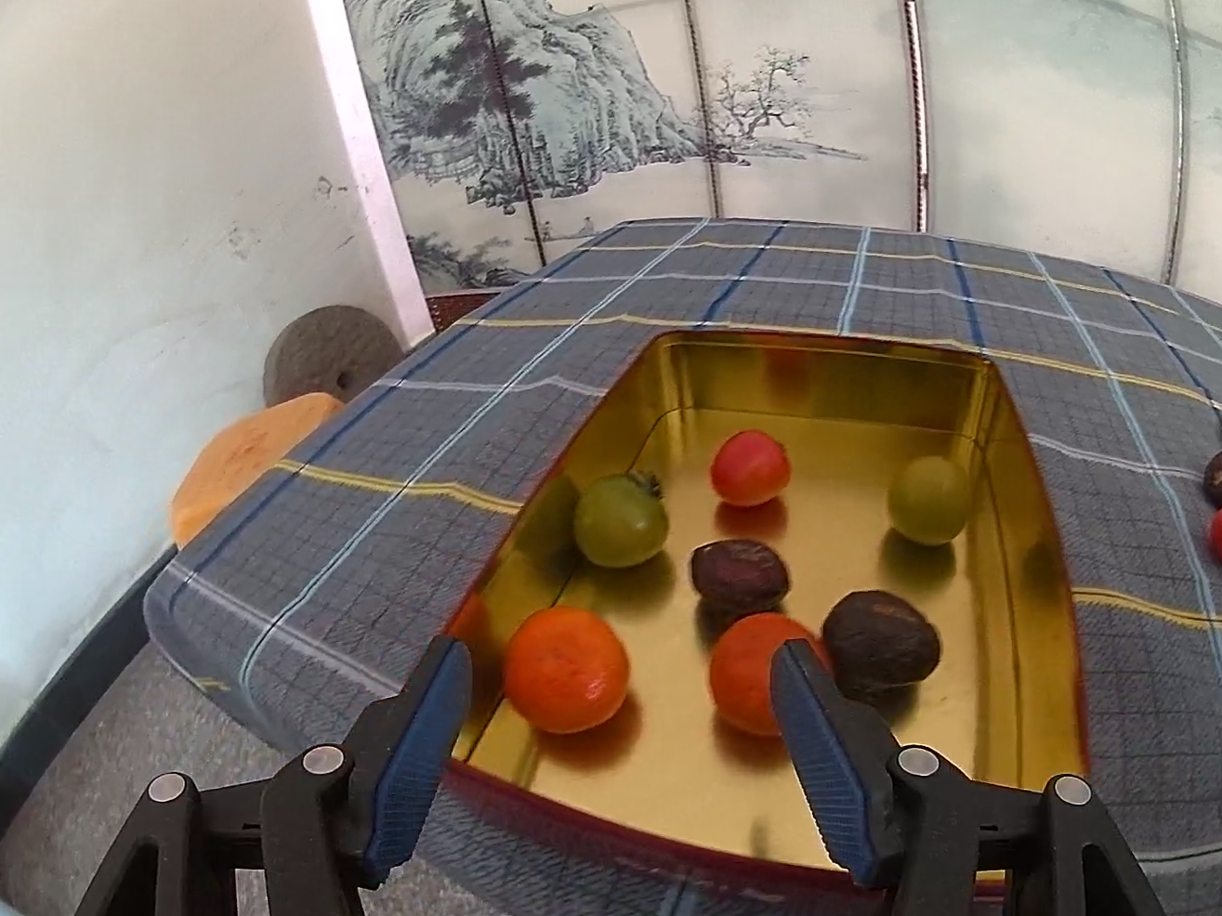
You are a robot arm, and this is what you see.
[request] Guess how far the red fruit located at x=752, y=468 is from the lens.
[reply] 23 centimeters.
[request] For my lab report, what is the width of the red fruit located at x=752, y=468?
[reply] 3 centimeters.
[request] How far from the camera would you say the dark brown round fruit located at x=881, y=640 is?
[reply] 15 centimeters.
